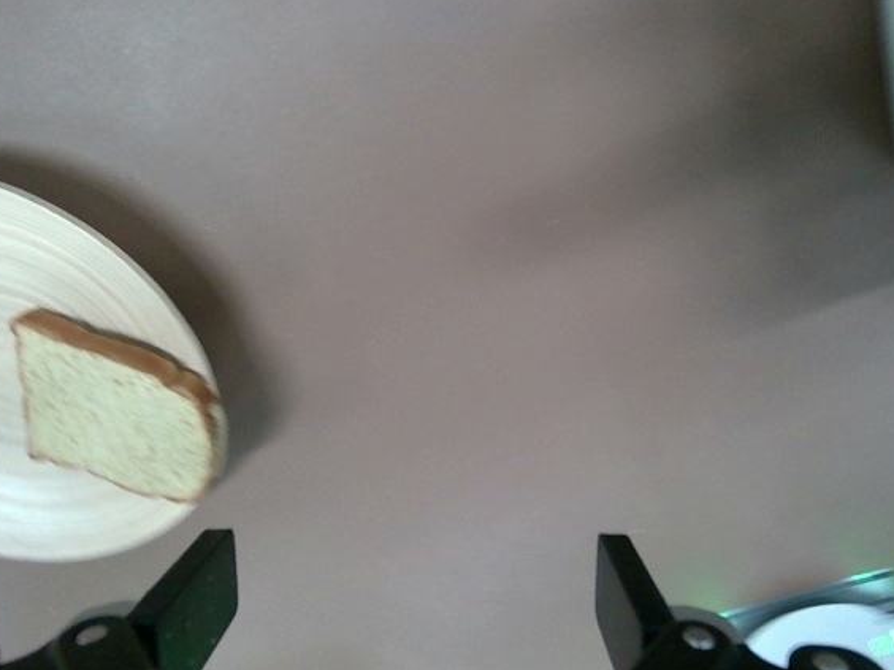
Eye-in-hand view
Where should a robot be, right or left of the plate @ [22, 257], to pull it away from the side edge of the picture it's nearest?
right
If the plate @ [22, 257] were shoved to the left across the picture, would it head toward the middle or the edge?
the edge
